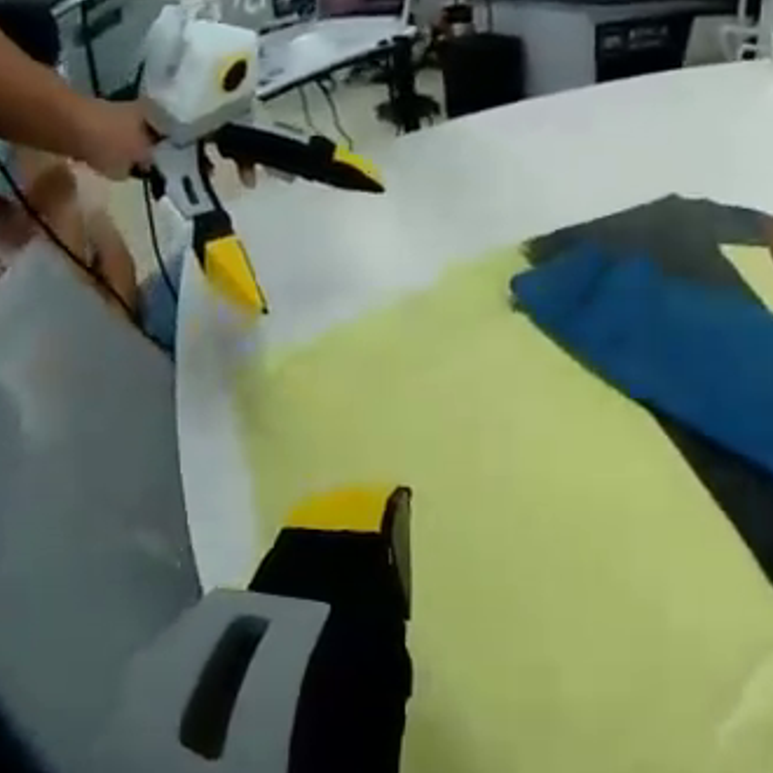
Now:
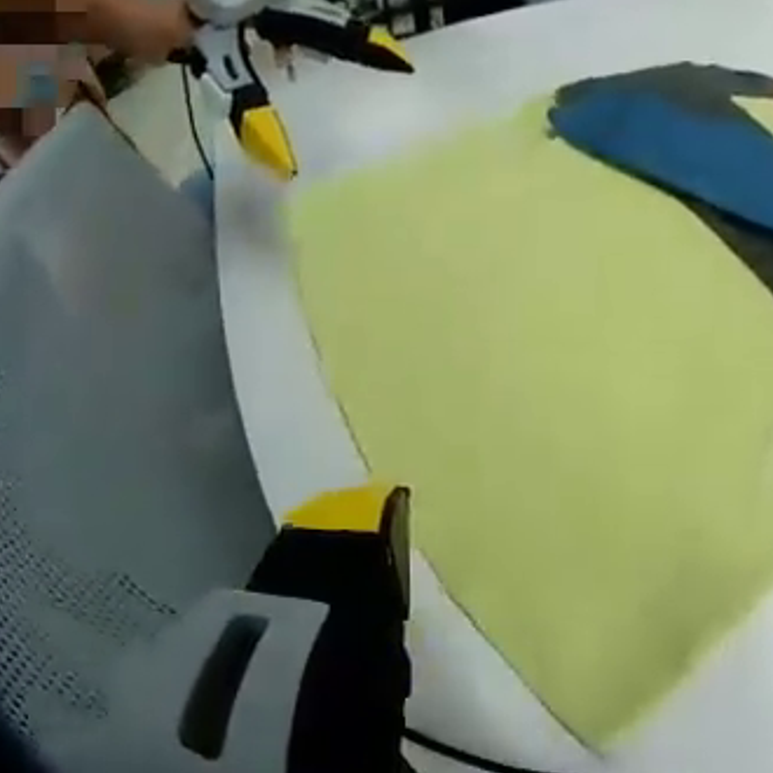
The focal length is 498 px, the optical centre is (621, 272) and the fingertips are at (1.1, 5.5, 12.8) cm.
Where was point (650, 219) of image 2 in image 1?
[612, 435]
